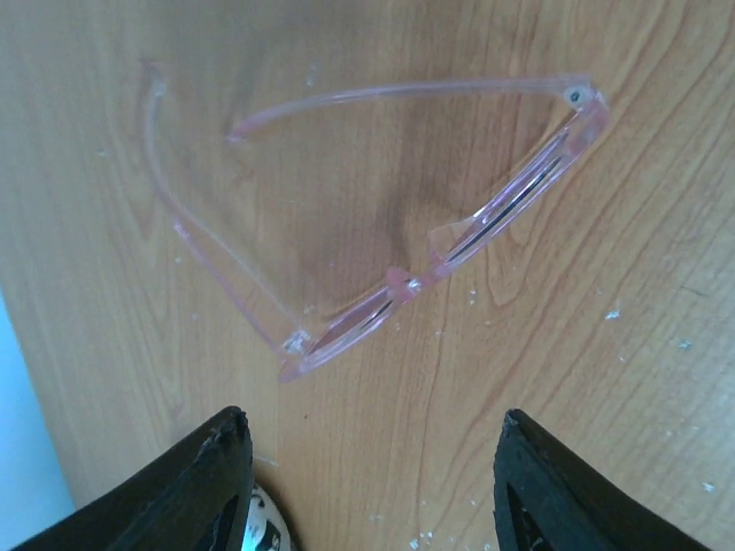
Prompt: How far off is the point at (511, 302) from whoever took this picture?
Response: 16.7 cm.

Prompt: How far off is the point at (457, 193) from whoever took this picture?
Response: 16.0 cm.

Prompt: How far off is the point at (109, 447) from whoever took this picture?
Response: 40.1 cm.

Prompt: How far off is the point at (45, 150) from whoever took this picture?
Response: 26.5 cm.

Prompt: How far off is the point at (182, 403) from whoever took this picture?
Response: 30.9 cm.

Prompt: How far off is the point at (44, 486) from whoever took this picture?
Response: 51.7 cm.

